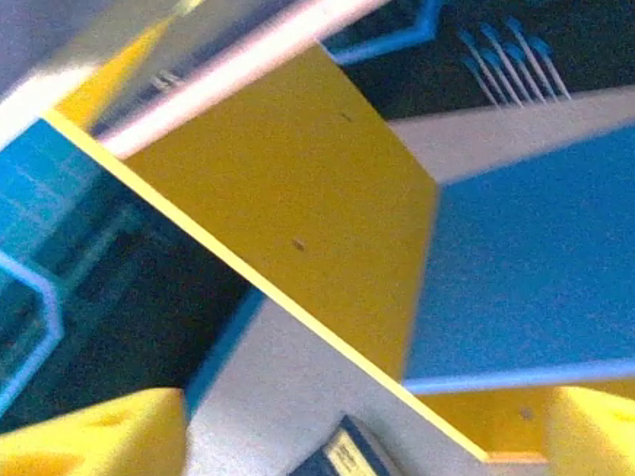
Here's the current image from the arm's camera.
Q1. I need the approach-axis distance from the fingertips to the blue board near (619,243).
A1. Approximately 254 mm.

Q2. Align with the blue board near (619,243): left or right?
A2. right

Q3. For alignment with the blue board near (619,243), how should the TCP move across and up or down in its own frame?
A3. Right: 169 mm, down: 114 mm.

